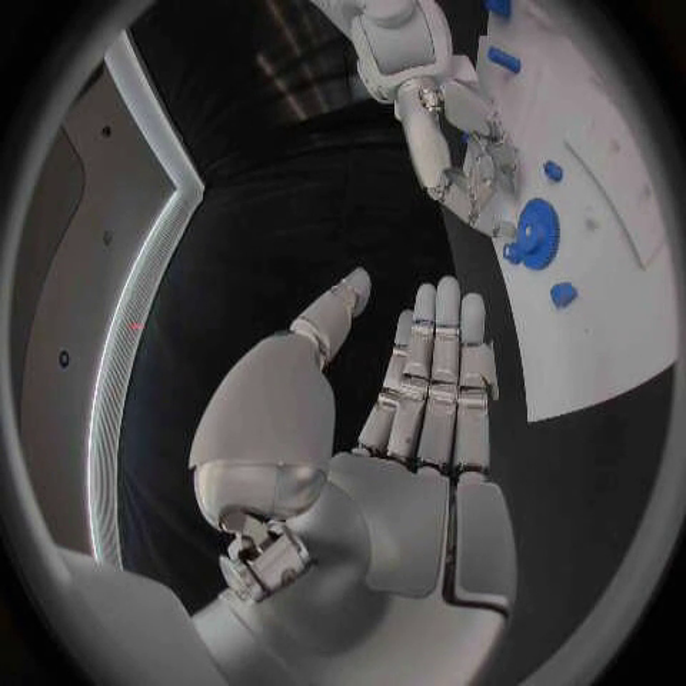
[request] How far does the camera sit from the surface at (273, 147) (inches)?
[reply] 43.6 in.
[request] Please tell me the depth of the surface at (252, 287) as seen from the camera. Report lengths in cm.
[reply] About 79.6 cm.
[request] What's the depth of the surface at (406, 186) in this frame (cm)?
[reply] Approximately 88.1 cm.
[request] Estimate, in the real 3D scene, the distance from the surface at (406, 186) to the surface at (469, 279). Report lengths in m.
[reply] roughly 0.775 m
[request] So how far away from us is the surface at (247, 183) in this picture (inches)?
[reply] 43.5 in.
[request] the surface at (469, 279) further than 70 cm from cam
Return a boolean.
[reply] false
